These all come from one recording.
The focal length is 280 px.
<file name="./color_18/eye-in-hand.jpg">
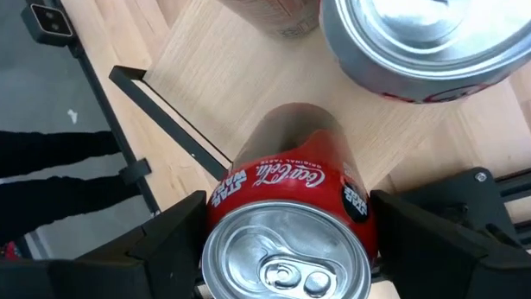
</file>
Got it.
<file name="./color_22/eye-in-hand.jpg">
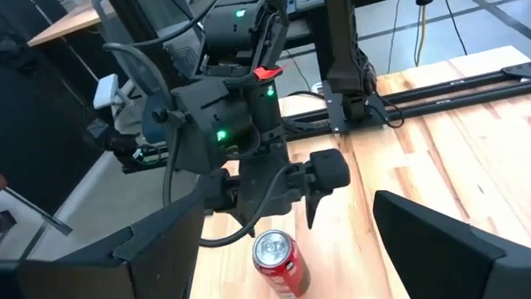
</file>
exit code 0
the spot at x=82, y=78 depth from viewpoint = 253.0 cm
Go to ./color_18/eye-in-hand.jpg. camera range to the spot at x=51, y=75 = 154.2 cm
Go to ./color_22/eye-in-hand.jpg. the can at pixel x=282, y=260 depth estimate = 35.9 cm
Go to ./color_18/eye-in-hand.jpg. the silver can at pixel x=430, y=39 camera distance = 7.2 cm
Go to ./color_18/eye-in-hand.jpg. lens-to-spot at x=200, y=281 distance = 42.1 cm
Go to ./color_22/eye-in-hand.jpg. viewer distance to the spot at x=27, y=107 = 209.3 cm
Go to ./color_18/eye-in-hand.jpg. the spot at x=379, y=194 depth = 10.0 cm
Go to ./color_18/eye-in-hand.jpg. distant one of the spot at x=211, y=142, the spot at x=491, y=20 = the spot at x=211, y=142
